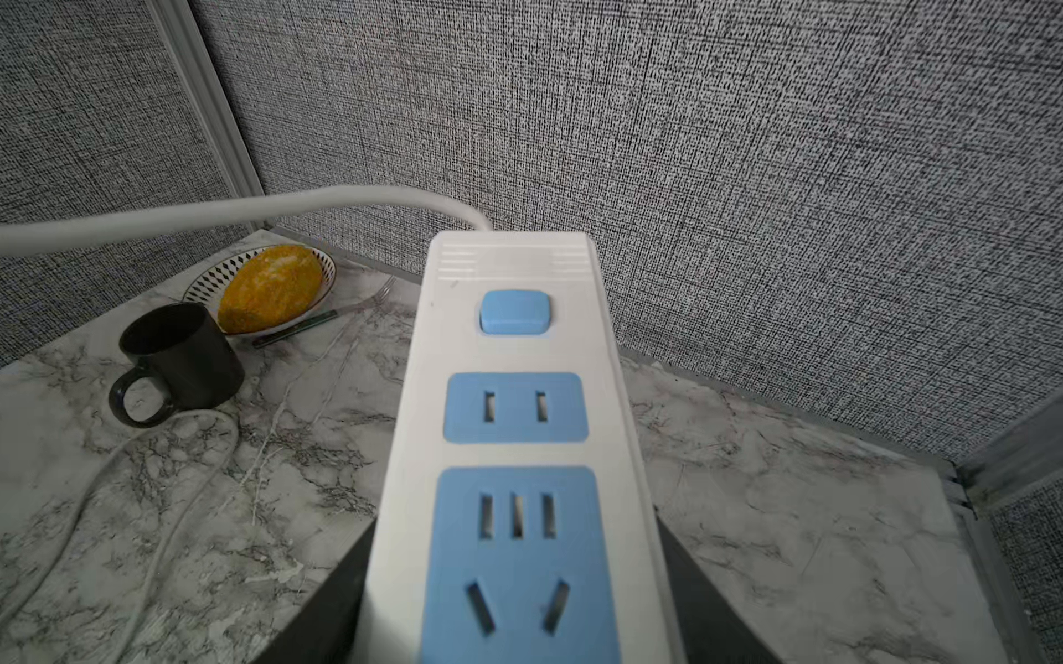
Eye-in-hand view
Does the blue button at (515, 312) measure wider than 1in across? No.
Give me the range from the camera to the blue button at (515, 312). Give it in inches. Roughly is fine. Roughly 4in.
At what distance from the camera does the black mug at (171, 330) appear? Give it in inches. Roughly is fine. Roughly 18in.
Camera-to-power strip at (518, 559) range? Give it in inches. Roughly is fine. Roughly 3in.
